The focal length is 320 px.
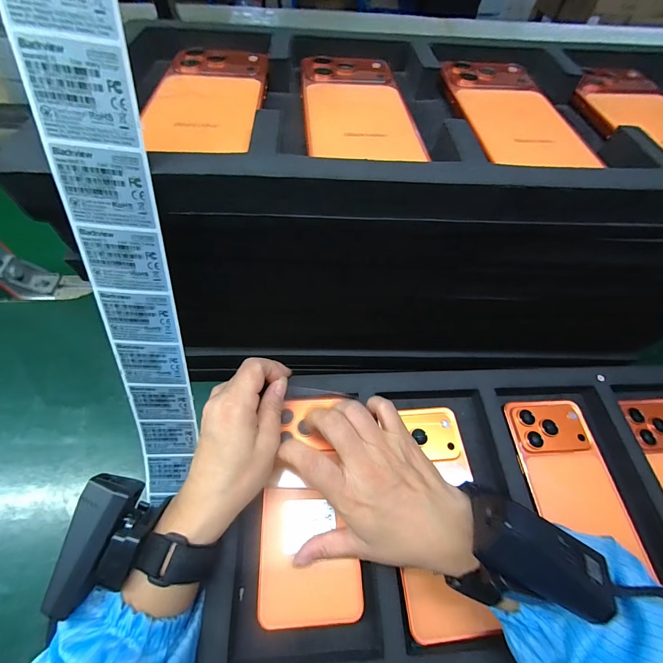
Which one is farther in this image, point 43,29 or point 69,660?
point 69,660

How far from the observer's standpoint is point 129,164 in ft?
0.492

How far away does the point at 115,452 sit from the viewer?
0.326 metres

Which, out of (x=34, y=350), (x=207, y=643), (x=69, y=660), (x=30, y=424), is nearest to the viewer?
(x=69, y=660)

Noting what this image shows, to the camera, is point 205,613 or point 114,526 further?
point 205,613

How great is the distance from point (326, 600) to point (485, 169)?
0.302m

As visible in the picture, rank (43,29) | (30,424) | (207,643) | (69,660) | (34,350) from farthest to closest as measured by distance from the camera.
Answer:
(34,350), (30,424), (207,643), (69,660), (43,29)

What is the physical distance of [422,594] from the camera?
0.235 metres

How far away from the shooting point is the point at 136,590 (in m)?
0.195

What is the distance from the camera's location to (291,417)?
295 millimetres

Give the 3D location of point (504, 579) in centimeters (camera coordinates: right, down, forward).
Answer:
(9.3, 13.3, 17.2)

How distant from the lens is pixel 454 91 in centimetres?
24.7

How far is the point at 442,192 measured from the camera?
0.166 m

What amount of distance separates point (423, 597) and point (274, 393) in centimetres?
18.5

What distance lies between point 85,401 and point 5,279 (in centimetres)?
19.6

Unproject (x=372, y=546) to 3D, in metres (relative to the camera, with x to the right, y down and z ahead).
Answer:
(0.028, 0.148, 0.220)

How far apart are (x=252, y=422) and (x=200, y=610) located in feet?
0.424

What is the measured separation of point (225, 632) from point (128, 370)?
187 millimetres

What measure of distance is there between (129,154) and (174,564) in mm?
232

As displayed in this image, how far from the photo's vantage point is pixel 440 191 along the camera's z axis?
0.166 meters

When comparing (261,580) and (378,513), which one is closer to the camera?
(378,513)

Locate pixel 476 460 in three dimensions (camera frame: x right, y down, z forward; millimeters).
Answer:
(132, 118, 293)

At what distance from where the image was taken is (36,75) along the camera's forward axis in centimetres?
13.0
